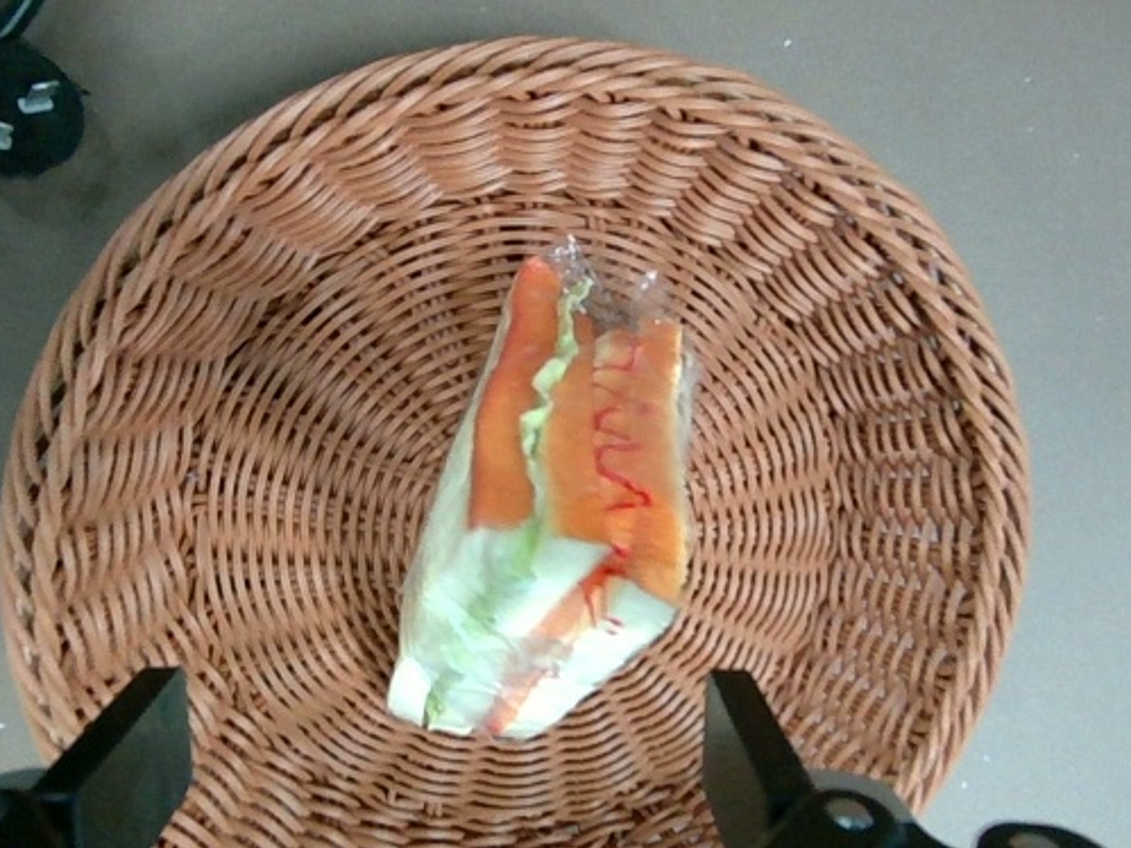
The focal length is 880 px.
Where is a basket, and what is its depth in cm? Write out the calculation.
Position in the image: (239, 413)
Endpoints: (3, 486), (1027, 486)
Size in pixels = 1027 - 3 = 1024 px
Physical size ≈ 28.6 cm
Depth = focal length · physical size / size in pixels = 880 · 28.6 / 1024 = 24.6 cm
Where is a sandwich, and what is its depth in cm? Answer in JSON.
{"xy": [551, 502], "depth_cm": 17.2}
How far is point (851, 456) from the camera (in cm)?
29.6
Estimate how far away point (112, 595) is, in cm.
25.0
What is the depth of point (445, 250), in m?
0.267
